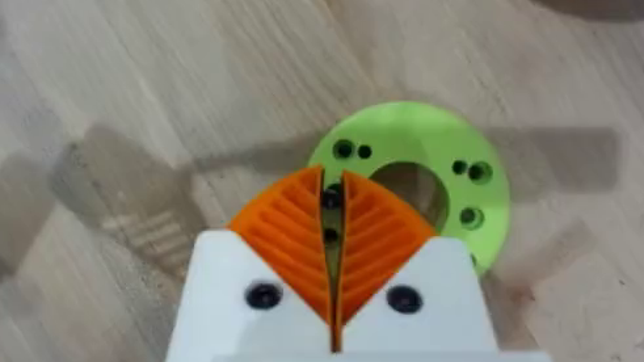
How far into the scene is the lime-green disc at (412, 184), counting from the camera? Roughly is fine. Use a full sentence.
The camera is separated from the lime-green disc at (412, 184) by 23 cm.
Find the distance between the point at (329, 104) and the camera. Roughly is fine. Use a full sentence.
The estimated depth of the point at (329, 104) from the camera is 22 cm.
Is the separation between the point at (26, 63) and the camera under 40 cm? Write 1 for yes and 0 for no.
1
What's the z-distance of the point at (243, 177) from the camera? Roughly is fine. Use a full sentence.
Seen from the camera, the point at (243, 177) lies at a depth of 22 cm.
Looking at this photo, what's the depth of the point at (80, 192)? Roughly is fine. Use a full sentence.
The point at (80, 192) appears at a camera distance of 23 cm.
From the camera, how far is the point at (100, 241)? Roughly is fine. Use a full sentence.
The depth of the point at (100, 241) is 23 cm.
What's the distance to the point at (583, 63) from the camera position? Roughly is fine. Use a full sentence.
The depth of the point at (583, 63) is 21 cm.
